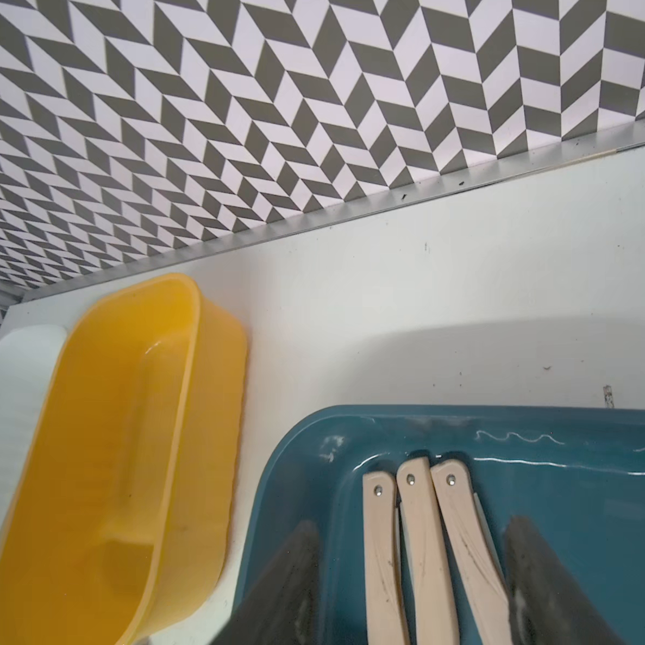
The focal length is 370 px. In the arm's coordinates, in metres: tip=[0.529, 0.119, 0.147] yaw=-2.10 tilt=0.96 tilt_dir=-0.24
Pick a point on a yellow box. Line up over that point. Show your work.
Yellow box: pixel (231, 361)
Spot straight below the gripper: (469, 526)
Error right in the image ≈ -0.174 m
Error up in the image ≈ 0.107 m
Image right, in the arm's axes = (cos(yaw), sin(yaw)) = (cos(-2.10), sin(-2.10)) = (-0.505, -0.863)
Image up, in the arm's axes = (-sin(yaw), cos(yaw)) = (0.863, -0.505)
Move = error right · image right + error up · image up = -0.174 · (-0.505, -0.863) + 0.107 · (0.863, -0.505) = (0.180, 0.096) m
New position = tip + move = (0.529, 0.119) + (0.180, 0.096) = (0.709, 0.215) m
Length of the move = √(0.180² + 0.096²) = 0.204 m
Lined up before the move (within 0.02 m)? 0.204 ≥ 0.02, so no
